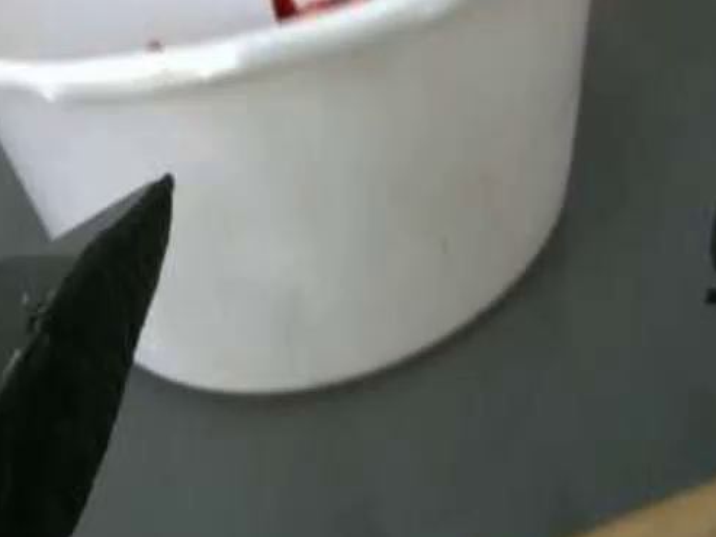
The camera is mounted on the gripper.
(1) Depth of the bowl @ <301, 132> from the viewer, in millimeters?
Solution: roughly 155 mm
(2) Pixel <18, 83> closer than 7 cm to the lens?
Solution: no
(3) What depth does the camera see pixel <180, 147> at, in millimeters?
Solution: roughly 156 mm
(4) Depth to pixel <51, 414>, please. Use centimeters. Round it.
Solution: roughly 9 cm
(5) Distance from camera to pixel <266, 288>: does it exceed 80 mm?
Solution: yes
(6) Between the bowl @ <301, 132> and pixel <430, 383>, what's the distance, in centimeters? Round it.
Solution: roughly 7 cm
